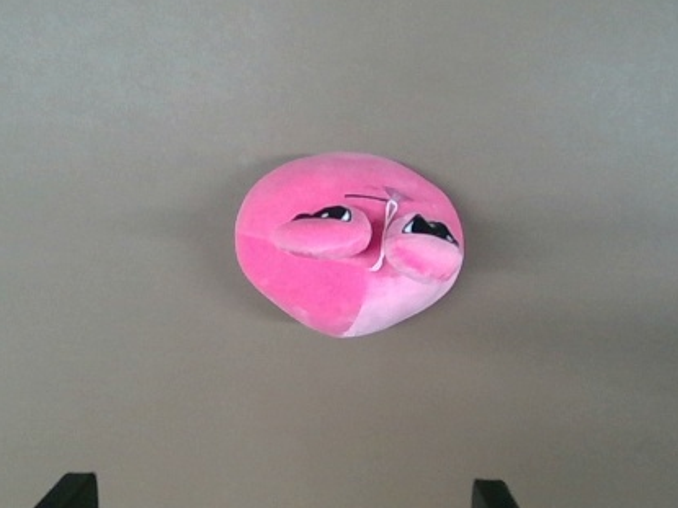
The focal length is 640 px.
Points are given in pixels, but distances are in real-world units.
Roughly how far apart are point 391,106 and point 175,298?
0.27m

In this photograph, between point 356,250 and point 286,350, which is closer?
point 356,250

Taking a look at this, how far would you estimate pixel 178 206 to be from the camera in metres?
0.59

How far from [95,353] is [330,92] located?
339 mm

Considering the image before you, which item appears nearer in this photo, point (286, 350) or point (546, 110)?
point (546, 110)

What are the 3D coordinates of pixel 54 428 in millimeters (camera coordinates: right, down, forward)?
(-291, 179, 632)

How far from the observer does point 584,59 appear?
559 mm

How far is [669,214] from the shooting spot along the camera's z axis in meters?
0.58

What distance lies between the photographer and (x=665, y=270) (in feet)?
1.95

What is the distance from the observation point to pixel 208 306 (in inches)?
23.82

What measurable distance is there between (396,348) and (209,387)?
0.19m

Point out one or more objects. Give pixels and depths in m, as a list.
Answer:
- toy (350, 242): 0.403 m

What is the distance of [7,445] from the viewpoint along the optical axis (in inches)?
25.04

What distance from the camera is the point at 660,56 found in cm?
55.8

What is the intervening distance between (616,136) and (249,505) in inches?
19.91

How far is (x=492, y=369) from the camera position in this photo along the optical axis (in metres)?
0.61

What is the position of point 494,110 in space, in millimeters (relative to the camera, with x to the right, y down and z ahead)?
(137, -127, 568)

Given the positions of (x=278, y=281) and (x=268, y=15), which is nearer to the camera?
(x=278, y=281)
